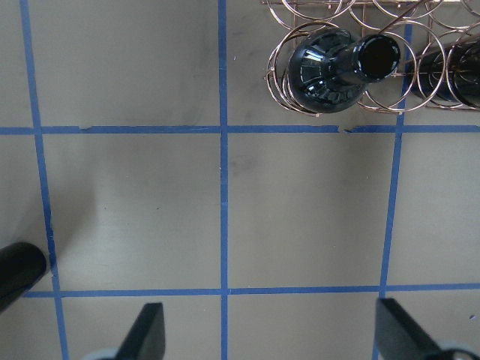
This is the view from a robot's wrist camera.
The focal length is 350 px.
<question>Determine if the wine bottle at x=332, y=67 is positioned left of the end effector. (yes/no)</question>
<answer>no</answer>
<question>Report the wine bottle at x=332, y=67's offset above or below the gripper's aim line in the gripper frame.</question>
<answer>up: 13.3 cm</answer>
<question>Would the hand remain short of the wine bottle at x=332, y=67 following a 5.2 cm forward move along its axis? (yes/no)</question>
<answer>yes</answer>
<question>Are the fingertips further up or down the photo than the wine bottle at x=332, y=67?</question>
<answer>down</answer>
